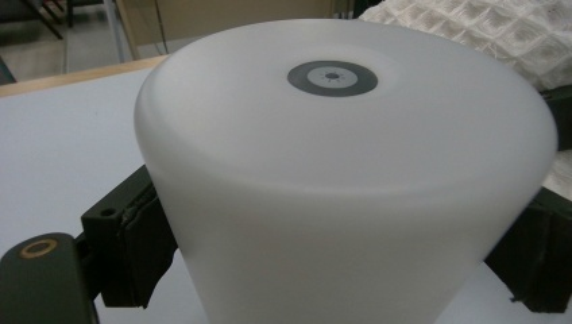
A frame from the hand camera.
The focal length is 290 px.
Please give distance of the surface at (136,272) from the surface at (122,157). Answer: 19.0 cm.
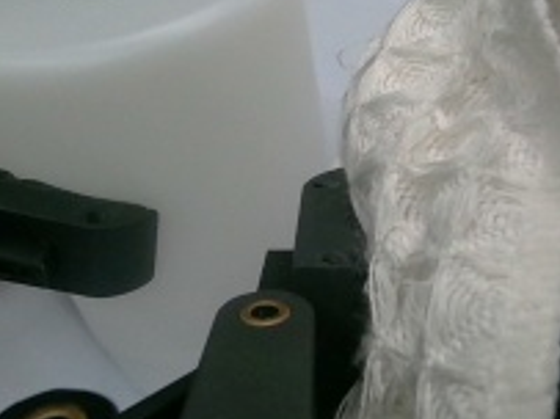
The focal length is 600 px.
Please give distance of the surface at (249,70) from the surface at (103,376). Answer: 12.4 cm.
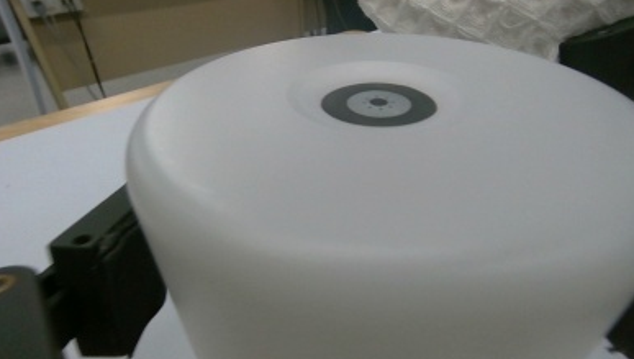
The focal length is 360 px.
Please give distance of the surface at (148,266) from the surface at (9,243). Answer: 19.1 cm.
